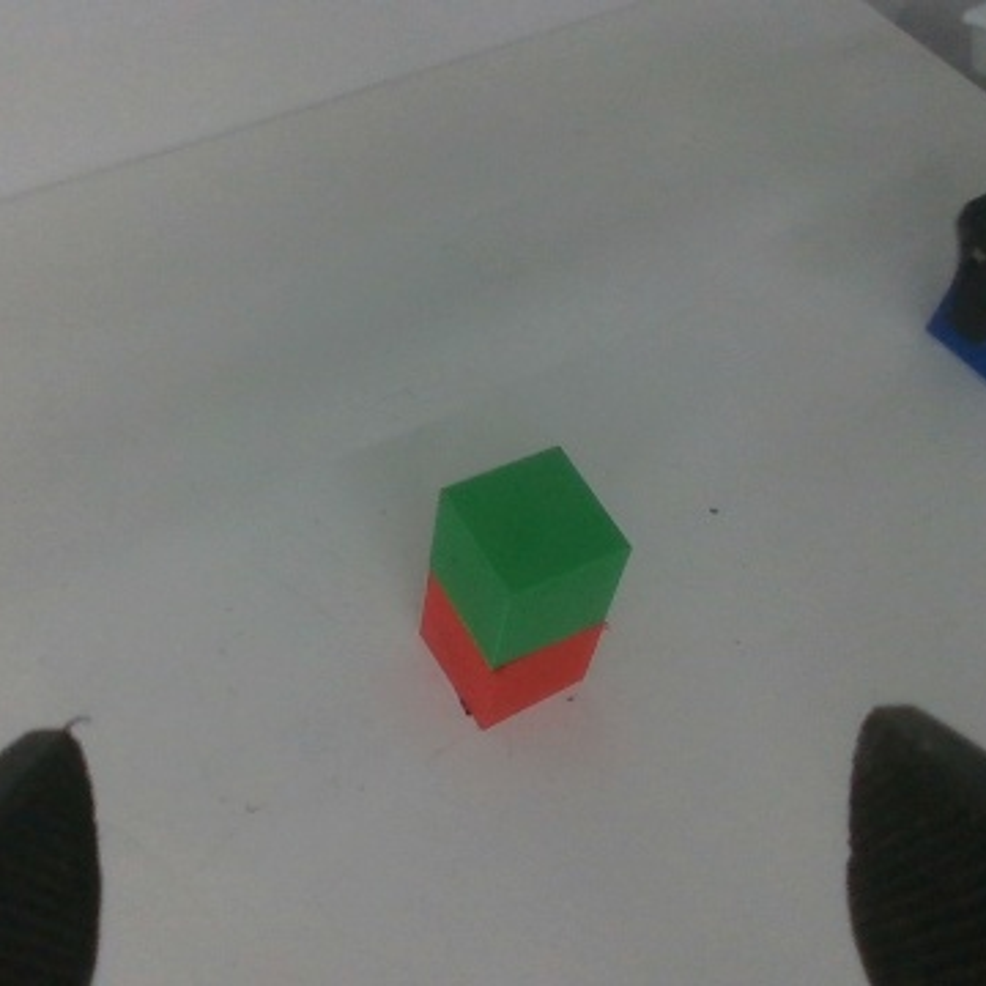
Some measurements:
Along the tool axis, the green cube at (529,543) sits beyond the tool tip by 28.4 centimeters.
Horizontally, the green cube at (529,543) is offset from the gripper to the right.
